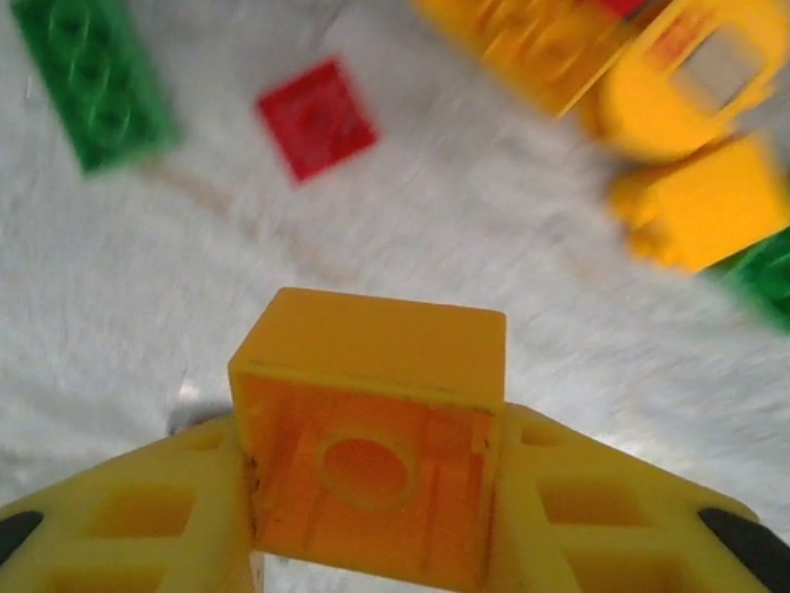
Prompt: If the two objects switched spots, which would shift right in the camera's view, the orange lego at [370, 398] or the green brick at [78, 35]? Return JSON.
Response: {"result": "the green brick"}

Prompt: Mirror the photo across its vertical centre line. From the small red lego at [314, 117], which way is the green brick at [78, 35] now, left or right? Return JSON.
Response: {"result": "right"}

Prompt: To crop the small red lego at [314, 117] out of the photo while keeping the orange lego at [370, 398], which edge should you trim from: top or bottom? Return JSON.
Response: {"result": "top"}

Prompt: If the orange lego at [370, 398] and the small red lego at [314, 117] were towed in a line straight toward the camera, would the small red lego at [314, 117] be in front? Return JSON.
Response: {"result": "no"}

